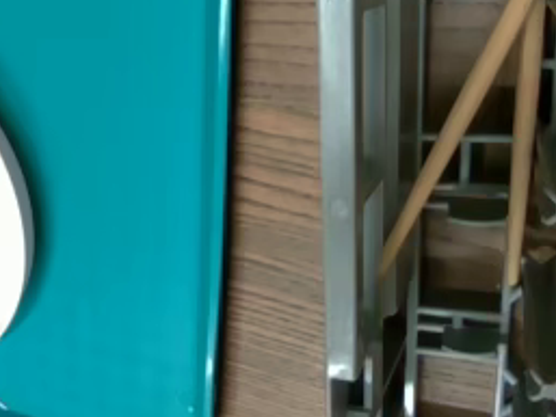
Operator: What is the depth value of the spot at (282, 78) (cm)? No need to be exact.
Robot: 29 cm.
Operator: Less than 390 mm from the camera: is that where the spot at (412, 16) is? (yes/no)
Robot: Yes.
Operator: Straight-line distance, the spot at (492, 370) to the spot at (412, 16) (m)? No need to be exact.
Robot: 0.15 m.
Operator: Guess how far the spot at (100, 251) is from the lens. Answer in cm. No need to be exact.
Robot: 34 cm.
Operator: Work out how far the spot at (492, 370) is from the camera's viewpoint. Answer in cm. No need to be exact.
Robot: 29 cm.
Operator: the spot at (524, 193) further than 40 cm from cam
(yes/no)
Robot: No.
